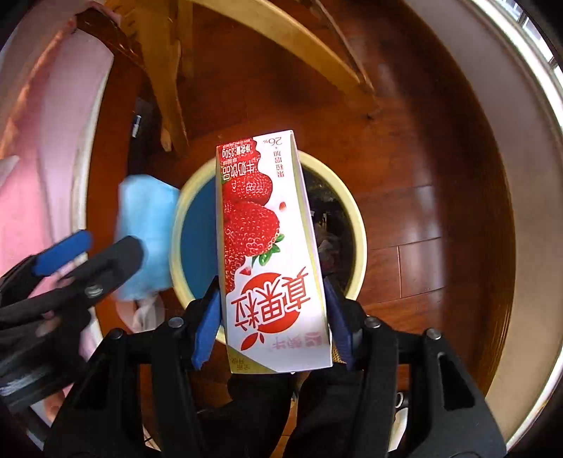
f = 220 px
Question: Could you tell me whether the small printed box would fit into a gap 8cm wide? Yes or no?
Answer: yes

